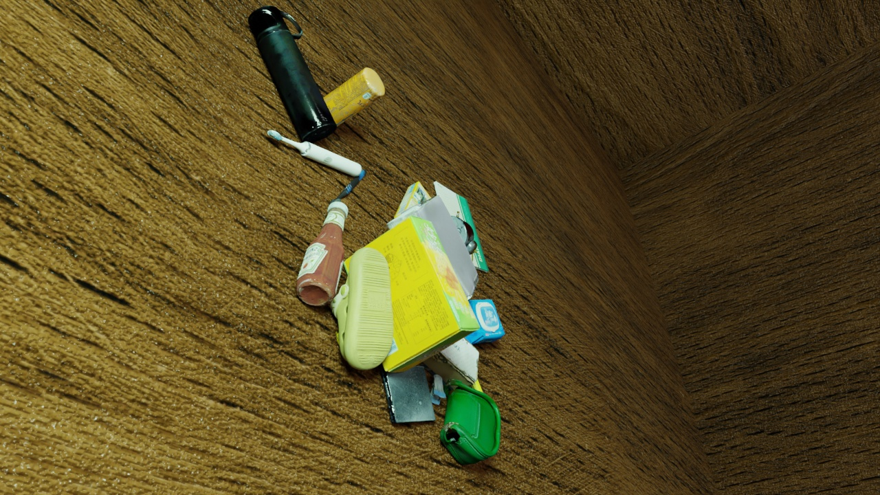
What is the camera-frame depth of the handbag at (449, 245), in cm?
122.6
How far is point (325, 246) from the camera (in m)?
0.975
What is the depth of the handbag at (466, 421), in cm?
112.1
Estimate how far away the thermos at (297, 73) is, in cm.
113.0
